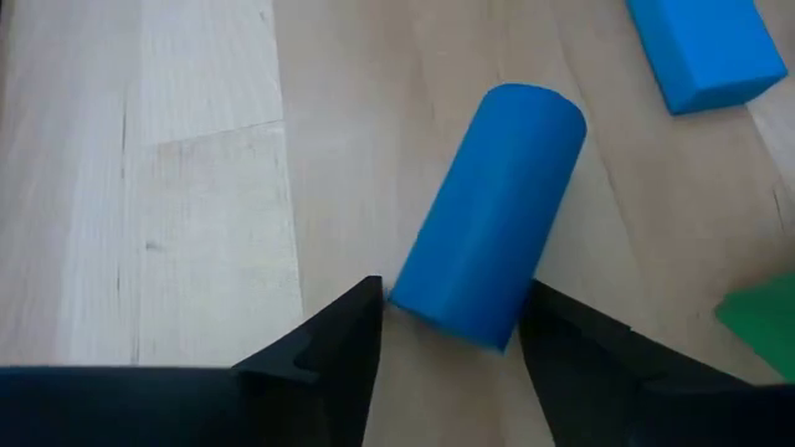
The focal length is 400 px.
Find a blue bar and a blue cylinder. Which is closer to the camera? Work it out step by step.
Blue bar: pixel (702, 50), depth ≈ 10.9 cm
Blue cylinder: pixel (488, 212), depth ≈ 8.7 cm
Compare the depths: 8.7 < 10.9
Closer to the camera: blue cylinder
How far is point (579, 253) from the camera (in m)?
0.108
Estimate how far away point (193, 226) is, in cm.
11.7
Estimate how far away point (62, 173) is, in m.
0.123
